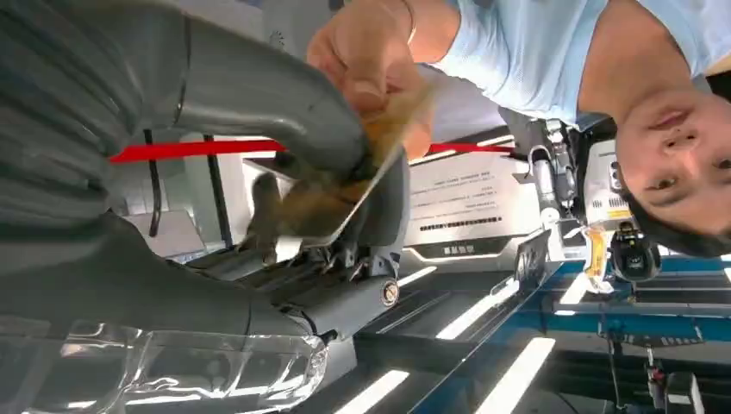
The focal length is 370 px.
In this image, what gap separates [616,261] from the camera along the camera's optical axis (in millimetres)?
1411

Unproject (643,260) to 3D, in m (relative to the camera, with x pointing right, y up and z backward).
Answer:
(1.013, -0.185, -1.347)

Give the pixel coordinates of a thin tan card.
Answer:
[344,202]

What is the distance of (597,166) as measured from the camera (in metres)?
1.413

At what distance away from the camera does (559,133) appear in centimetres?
148.0

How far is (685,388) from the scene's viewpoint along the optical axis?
1.291 meters

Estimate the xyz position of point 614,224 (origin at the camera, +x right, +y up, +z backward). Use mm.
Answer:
(945, -55, -1407)

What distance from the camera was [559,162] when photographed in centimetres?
151.7

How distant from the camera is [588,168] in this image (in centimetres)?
143.3

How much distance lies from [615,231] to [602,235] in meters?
0.054

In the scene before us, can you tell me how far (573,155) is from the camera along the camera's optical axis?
1472 mm

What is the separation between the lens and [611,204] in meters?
1.403
